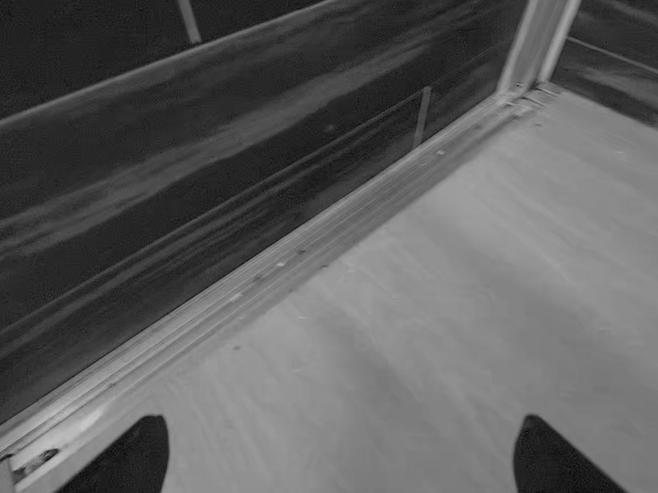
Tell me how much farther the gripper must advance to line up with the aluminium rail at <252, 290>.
That'd be 7.5 inches.
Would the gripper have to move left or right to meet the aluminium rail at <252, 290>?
Left, no doubt.
